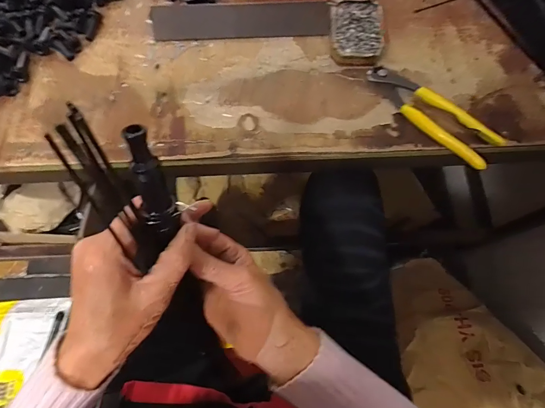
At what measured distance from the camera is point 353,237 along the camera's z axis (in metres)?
0.41

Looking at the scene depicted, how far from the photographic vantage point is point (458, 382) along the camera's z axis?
69.2cm

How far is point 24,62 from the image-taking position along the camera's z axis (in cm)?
41.9

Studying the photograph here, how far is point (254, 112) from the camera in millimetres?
408

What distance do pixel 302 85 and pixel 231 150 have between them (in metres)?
0.12

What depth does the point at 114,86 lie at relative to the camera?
418 mm

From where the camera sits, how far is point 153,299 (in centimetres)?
23.8

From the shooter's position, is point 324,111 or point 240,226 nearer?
point 324,111

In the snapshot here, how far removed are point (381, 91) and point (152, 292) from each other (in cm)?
33.8

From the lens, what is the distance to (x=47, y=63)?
0.42 m

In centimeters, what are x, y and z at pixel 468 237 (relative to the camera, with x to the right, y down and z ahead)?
(52.5, 9.0, 92.3)

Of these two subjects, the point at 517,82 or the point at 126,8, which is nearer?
the point at 517,82

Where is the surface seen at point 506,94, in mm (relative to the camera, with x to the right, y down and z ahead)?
(272, -128, 401)

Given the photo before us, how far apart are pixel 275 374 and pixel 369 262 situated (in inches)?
6.87

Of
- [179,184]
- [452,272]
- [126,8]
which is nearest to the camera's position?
[126,8]

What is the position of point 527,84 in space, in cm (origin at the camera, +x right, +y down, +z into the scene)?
(29.8, -13.9, 40.2)

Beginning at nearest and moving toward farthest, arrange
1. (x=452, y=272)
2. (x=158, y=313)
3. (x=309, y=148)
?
(x=158, y=313) < (x=309, y=148) < (x=452, y=272)

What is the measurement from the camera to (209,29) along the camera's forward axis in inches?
16.91

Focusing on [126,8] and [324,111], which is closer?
[324,111]

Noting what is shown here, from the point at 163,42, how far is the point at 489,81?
40.0 cm

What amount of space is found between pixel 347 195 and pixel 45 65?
0.40m

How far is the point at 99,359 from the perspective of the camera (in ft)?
0.77

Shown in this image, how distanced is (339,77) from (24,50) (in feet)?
1.27
